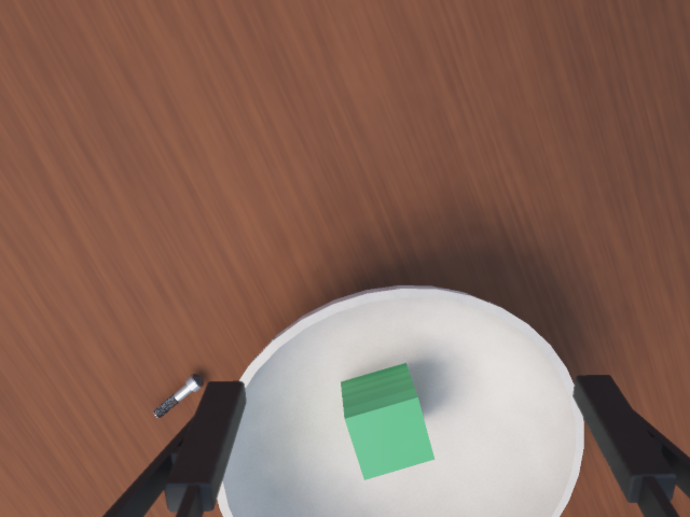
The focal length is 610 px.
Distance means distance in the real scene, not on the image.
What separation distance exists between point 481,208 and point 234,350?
0.10 m

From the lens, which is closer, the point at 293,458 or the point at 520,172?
the point at 520,172

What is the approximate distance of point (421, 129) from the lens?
0.695 ft

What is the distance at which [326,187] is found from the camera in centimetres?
21.6

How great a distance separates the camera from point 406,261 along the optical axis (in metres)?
0.23

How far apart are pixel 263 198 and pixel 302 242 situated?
0.068 ft

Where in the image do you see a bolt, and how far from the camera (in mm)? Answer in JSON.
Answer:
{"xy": [180, 394], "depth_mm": 230}

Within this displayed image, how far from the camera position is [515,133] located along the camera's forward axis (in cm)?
21.4

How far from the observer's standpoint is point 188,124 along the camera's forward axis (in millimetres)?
207

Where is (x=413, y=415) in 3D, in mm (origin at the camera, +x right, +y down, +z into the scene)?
(24, 54, 210)

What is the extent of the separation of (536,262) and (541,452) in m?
0.07

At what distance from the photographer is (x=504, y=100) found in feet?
0.69

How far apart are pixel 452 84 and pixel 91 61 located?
0.12 meters

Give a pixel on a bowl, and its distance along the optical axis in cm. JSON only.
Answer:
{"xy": [466, 397], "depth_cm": 24.0}

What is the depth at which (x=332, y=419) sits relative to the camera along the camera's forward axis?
239 millimetres

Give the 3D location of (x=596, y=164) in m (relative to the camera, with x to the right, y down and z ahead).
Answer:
(0.092, -0.034, 0.219)

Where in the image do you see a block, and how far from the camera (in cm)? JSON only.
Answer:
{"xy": [385, 421], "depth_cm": 21.1}

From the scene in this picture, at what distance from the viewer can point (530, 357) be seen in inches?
8.50
